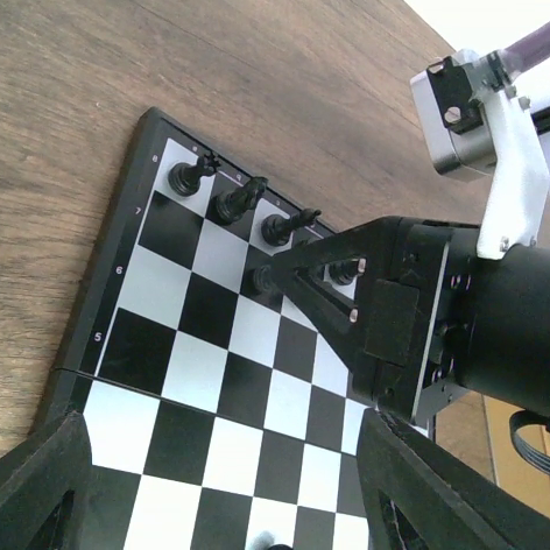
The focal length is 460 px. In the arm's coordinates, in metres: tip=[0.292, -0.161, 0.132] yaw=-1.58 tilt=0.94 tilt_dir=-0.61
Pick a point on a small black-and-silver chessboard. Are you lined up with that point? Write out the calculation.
Small black-and-silver chessboard: pixel (209, 389)
Going straight down, the gripper lands at: (43, 427)
Gap right in the picture ≈ 0.073 m
Gap up in the picture ≈ 0.017 m
Picture right, in the arm's axes = (cos(yaw), sin(yaw)) = (cos(-1.58), sin(-1.58)) = (-0.009, -1.000)
Picture up, in the arm's axes = (-sin(yaw), cos(yaw)) = (1.000, -0.009)
Move = gap right × picture right + gap up × picture up = 0.073 × (-0.009, -1.000) + 0.017 × (1.000, -0.009) = (0.016, -0.073) m
New position = tip + move = (0.292, -0.161) + (0.016, -0.073) = (0.308, -0.234) m
Length of the move = √(0.016² + (-0.073)²) = 0.075 m
Lined up (within 0.02 m)? 0.075 ≥ 0.02, so no
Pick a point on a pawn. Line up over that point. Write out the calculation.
Pawn: pixel (185, 176)
Going straight down, the gripper lands at: (43, 427)
Gap right in the picture ≈ 0.050 m
Gap up in the picture ≈ 0.120 m
Picture right, in the arm's axes = (cos(yaw), sin(yaw)) = (cos(-1.58), sin(-1.58)) = (-0.009, -1.000)
Picture up, in the arm's axes = (-sin(yaw), cos(yaw)) = (1.000, -0.009)
Move = gap right × picture right + gap up × picture up = 0.050 × (-0.009, -1.000) + 0.120 × (1.000, -0.009) = (0.120, -0.051) m
New position = tip + move = (0.292, -0.161) + (0.120, -0.051) = (0.412, -0.212) m
Length of the move = √(0.120² + (-0.051)²) = 0.130 m
Lined up before the move (within 0.02 m)? 0.130 ≥ 0.02, so no
